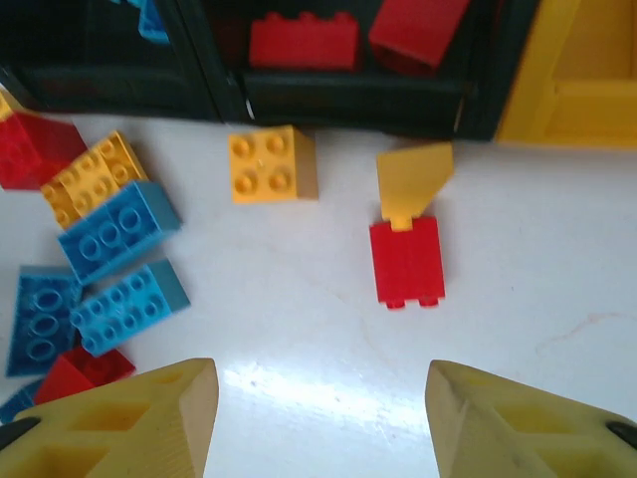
Starting a slow upward pan at the bottom of the picture, which would a viewer see before the other: the yellow square brick near (271, 164) or the red brick near (407, 261)? Return JSON.
Answer:
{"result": "the red brick"}
Would the yellow square brick near (271, 164) have to shift left in the image to move horizontally toward the red brick near (407, 261)? Return JSON.
Answer:
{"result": "no"}
Is the gripper's left side, from the camera's view, the side facing the red brick near (407, 261)? Return JSON.
Answer:
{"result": "no"}
If y grows downward from the top of the photo, does the yellow square brick near (271, 164) have a smaller y than the red brick near (407, 261)? Return JSON.
Answer:
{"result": "yes"}
